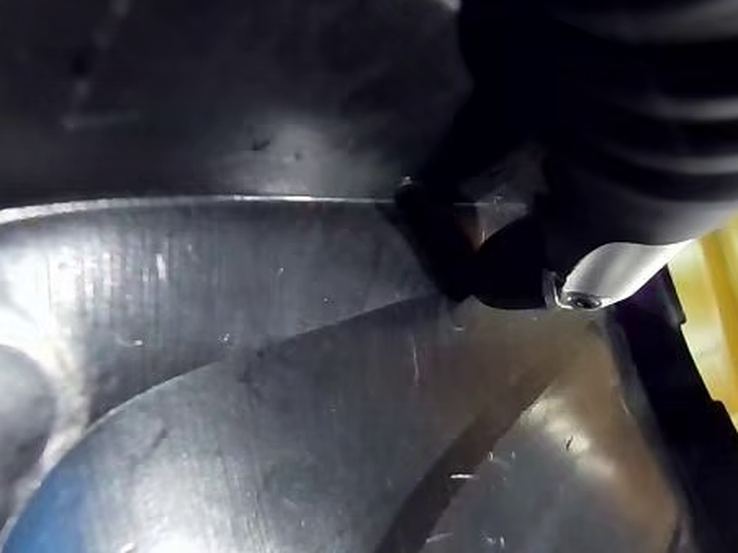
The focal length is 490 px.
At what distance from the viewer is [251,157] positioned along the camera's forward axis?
11.9 cm

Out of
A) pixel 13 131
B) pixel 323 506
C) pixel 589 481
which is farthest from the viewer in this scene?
pixel 589 481

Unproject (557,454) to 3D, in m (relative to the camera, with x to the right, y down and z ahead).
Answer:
(0.047, 0.045, 0.121)

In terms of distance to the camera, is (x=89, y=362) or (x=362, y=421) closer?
(x=89, y=362)

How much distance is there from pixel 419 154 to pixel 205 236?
36 mm

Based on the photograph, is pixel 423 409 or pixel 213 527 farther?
pixel 423 409

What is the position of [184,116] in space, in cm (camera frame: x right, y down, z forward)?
(-2.7, -2.3, 7.4)

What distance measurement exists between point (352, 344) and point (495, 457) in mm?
49

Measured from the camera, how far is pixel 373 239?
99 mm

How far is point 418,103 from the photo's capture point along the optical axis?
0.236 feet

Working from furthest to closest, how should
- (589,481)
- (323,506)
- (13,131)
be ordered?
(589,481)
(323,506)
(13,131)

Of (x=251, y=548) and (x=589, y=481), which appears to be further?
(x=589, y=481)

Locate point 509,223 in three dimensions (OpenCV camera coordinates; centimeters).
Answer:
(2.6, -1.0, 9.5)

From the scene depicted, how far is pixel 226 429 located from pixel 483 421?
6.0cm

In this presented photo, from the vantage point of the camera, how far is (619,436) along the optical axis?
0.14 metres

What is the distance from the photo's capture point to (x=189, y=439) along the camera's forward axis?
0.219ft

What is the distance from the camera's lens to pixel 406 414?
0.09 meters

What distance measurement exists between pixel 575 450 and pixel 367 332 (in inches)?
2.93

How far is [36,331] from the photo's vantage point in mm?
56

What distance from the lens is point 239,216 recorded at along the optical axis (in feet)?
0.24

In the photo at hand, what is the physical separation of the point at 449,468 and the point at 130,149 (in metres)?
0.08

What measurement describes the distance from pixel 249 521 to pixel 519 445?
0.228ft

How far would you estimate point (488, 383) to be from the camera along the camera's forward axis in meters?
0.11
